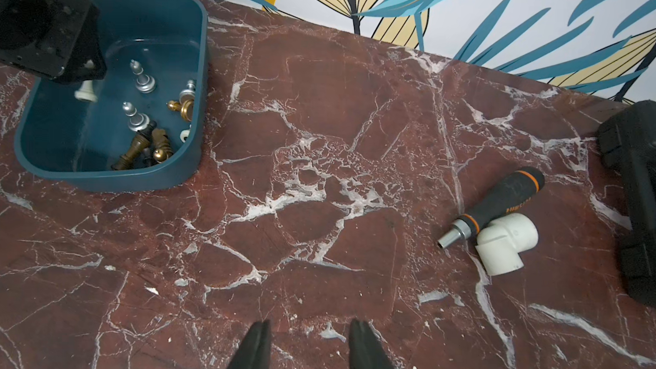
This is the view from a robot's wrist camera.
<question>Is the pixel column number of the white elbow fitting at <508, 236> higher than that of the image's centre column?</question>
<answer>Yes.</answer>
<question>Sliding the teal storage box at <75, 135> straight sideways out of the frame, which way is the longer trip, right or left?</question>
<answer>Right.</answer>
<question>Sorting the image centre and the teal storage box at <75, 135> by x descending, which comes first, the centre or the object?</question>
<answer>The centre.</answer>
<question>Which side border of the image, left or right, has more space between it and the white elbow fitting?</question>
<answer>Left.</answer>
